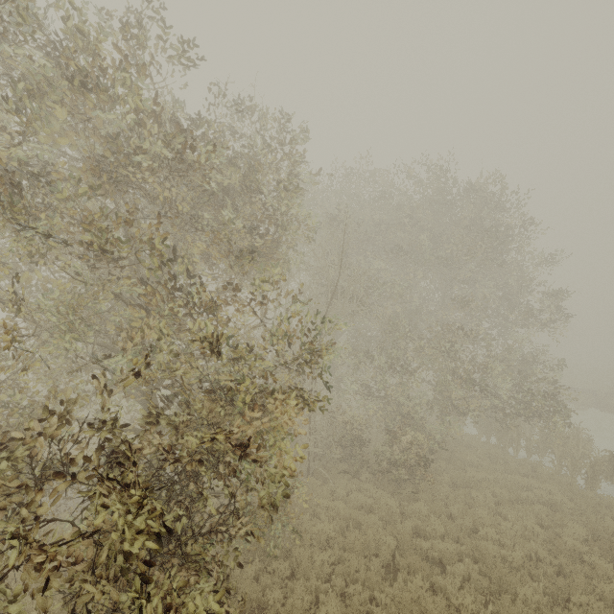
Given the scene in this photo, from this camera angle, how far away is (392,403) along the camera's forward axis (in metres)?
15.9

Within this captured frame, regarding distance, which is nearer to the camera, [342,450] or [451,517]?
[451,517]

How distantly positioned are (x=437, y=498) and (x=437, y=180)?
14504mm

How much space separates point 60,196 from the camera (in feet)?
12.9

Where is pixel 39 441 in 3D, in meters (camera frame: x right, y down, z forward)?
(-2.86, 1.44, 3.29)

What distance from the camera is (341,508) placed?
415 inches

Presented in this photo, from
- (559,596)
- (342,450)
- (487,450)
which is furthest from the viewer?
(487,450)

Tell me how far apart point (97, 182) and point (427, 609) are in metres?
11.5

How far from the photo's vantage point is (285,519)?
849 cm

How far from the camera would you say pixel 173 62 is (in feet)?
18.0

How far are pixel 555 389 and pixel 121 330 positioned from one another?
59.9 feet

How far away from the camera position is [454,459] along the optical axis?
15.0 meters

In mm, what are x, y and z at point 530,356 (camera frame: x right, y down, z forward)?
(12760, 2826, 17562)

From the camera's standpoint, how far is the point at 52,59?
175 inches

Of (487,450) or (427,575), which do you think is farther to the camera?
(487,450)

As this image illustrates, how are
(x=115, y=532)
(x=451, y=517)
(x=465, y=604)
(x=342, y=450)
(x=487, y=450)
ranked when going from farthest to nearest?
1. (x=487, y=450)
2. (x=342, y=450)
3. (x=451, y=517)
4. (x=465, y=604)
5. (x=115, y=532)

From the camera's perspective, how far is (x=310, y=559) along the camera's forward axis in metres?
8.28

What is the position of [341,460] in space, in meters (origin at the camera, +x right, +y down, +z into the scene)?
(1.51, 6.82, 13.60)

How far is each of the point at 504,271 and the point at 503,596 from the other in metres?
15.2

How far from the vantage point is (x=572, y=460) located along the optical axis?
1373 cm

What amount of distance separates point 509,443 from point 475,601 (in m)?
11.7

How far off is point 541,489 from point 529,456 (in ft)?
14.4

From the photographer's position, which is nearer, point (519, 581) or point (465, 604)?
point (465, 604)
